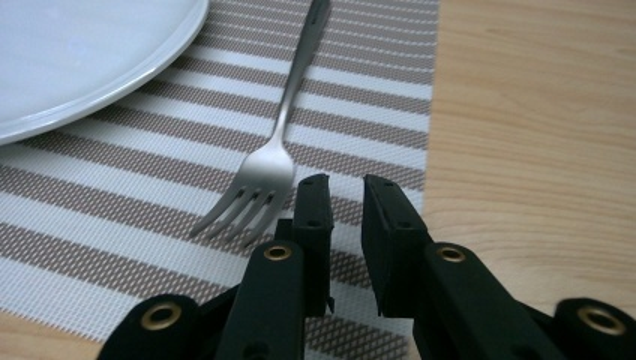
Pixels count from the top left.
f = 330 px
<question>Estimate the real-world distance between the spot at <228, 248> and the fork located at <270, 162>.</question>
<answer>4 centimeters</answer>
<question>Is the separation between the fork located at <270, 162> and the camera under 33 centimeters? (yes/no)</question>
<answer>yes</answer>
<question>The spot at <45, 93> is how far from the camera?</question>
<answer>16 centimeters</answer>
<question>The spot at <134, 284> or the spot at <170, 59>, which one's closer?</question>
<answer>the spot at <134, 284></answer>
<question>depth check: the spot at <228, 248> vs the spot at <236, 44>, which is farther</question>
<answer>the spot at <236, 44></answer>
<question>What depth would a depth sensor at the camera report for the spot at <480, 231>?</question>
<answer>13 centimeters</answer>
